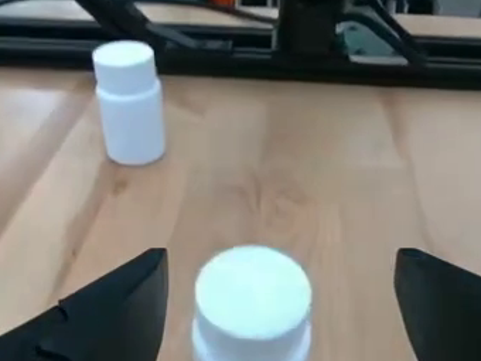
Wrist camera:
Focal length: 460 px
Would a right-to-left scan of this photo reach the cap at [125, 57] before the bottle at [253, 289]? No
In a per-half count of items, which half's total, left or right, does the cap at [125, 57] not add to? Right
